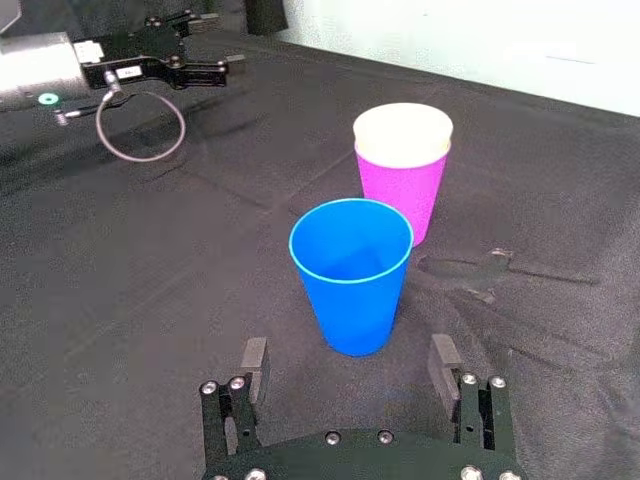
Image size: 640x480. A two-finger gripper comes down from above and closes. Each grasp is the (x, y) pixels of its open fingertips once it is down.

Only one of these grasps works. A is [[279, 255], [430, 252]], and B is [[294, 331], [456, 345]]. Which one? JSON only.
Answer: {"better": "A", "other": "slips"}

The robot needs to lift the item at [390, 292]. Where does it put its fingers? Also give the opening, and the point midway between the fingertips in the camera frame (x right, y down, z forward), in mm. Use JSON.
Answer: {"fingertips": [[278, 277], [428, 269]], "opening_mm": 84, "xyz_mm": [16, 15, 221]}

